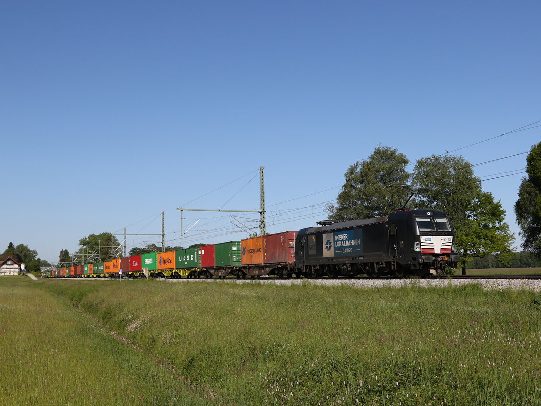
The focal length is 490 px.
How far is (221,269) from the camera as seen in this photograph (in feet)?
164

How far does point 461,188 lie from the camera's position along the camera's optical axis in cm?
5616

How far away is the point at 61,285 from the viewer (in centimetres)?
6240

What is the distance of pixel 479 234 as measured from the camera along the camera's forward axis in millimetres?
61629

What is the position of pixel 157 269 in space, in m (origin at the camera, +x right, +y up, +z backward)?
(-15.78, -9.29, -68.47)

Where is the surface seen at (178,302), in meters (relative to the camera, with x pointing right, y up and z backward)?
(-4.24, -4.58, -22.43)

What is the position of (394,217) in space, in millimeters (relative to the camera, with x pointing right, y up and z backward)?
(7176, -840, -28115)

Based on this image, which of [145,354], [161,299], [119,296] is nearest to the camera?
[145,354]

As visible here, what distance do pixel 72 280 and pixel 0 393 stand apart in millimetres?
76259

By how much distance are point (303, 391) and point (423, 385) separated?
2169 mm

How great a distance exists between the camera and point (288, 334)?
12.6 meters

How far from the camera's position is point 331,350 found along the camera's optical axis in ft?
33.1

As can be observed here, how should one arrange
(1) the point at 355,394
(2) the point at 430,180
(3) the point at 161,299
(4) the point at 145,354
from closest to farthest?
(1) the point at 355,394 < (4) the point at 145,354 < (3) the point at 161,299 < (2) the point at 430,180

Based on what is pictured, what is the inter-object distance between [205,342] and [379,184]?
51170mm

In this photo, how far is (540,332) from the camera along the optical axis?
31.4 feet

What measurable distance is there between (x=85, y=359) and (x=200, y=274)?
43.8 m

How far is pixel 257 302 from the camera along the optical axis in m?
19.7

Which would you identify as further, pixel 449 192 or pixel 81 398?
pixel 449 192

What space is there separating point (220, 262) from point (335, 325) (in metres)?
37.1

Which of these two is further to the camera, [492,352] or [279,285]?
[279,285]

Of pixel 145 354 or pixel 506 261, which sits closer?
pixel 145 354

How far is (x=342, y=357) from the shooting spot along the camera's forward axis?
371 inches

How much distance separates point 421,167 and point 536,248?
55.3ft
